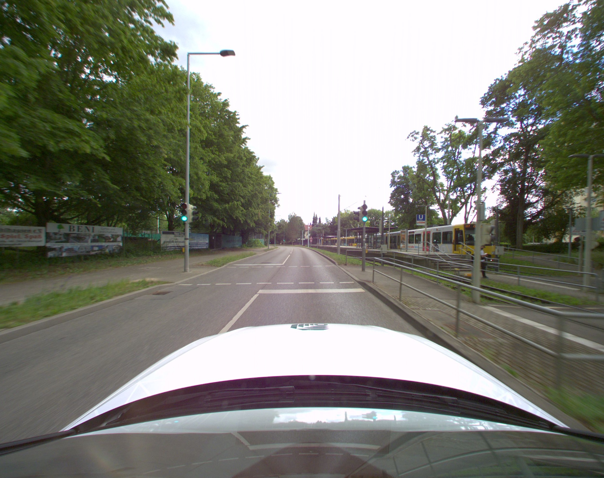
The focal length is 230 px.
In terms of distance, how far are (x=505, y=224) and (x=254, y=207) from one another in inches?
1323

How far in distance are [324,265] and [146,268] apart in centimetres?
939

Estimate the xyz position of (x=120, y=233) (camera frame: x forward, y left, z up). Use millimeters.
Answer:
(13713, 11264, 252)

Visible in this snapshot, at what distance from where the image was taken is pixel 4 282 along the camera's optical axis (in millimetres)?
6792

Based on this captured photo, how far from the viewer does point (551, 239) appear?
26.3 m

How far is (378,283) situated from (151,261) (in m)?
13.2

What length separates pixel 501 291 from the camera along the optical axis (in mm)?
8885

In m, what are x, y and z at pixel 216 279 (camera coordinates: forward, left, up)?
(9.39, 3.74, -1.70)

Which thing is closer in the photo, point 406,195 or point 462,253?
point 462,253

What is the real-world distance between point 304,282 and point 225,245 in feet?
86.6

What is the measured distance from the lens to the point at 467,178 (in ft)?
85.8

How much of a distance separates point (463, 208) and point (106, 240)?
41578mm

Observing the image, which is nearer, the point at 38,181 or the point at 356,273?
the point at 38,181

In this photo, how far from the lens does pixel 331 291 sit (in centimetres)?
675

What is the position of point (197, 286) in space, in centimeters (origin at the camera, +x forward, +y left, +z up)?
(782, 378, -168)

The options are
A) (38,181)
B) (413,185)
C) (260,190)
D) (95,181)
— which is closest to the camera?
(38,181)

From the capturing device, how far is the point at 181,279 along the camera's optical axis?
903 centimetres

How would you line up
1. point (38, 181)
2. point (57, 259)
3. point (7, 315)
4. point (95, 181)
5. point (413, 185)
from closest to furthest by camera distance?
point (7, 315) < point (38, 181) < point (95, 181) < point (57, 259) < point (413, 185)

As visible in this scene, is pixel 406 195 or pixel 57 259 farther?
pixel 406 195

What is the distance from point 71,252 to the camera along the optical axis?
35.6 ft

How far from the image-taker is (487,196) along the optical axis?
2880 centimetres

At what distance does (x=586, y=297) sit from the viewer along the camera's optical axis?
7489 mm

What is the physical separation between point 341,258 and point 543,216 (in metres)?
30.8
